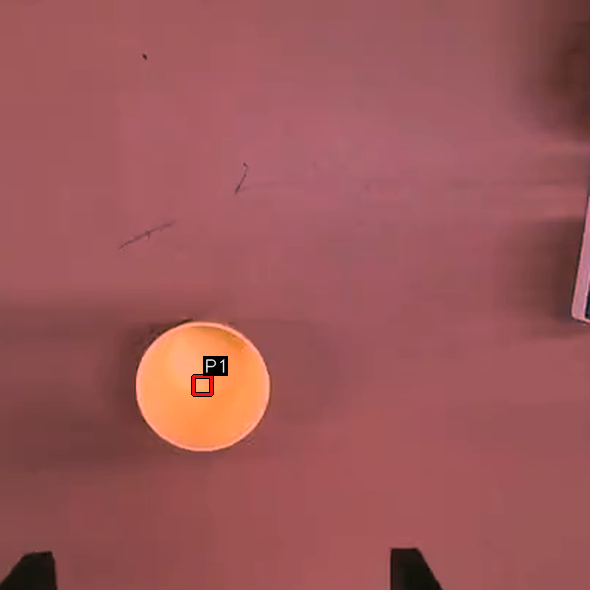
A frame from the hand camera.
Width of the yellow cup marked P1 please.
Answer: 78 mm.
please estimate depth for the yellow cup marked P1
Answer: 382 mm.
